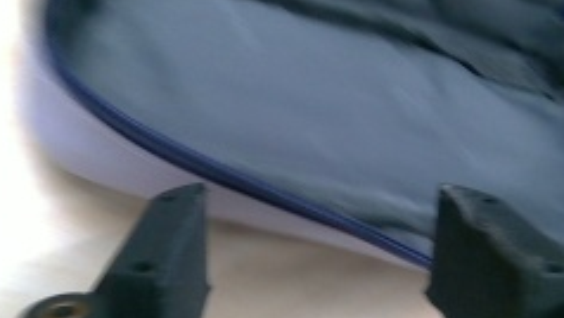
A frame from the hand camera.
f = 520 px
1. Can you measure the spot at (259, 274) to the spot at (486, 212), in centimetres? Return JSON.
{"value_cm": 8.1}
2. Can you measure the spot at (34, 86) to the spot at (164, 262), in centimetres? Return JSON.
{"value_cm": 10.6}
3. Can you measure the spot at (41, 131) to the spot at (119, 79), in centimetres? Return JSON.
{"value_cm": 3.4}
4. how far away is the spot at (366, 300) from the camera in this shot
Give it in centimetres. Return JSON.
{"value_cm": 16.1}
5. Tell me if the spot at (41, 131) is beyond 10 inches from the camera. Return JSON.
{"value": false}
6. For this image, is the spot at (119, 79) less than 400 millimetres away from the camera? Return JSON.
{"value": true}
